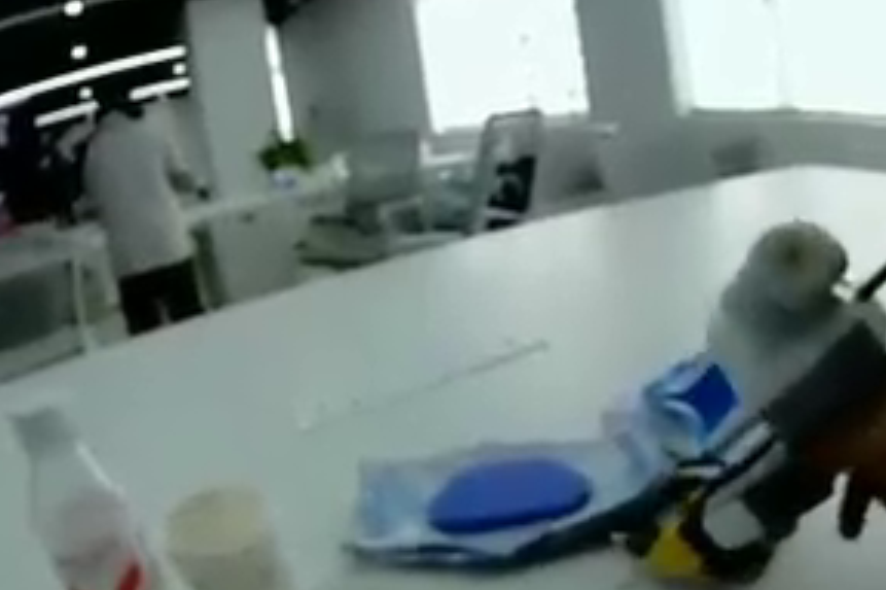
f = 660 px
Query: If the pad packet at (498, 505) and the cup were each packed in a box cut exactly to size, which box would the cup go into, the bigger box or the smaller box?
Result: the smaller box
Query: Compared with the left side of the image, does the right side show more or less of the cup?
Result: less
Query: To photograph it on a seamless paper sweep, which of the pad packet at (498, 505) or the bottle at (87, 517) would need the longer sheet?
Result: the pad packet
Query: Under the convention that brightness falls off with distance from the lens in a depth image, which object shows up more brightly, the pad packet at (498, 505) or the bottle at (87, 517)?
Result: the bottle
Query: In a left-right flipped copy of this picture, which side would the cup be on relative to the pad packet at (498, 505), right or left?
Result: right
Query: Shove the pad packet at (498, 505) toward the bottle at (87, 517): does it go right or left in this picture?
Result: left
